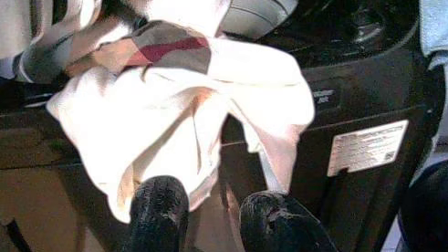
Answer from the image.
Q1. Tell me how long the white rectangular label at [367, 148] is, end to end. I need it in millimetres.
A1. 61 millimetres

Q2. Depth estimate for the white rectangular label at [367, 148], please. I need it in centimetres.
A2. 30.0 centimetres

